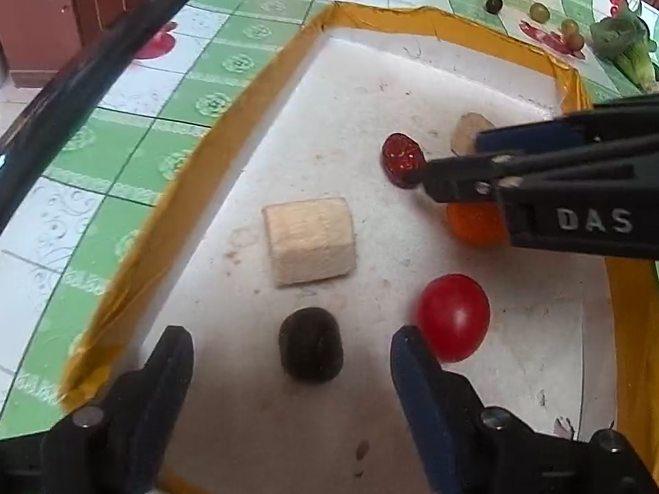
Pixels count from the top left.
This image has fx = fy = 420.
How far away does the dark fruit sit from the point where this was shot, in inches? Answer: 5.2 inches
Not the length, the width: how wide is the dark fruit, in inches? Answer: 0.8 inches
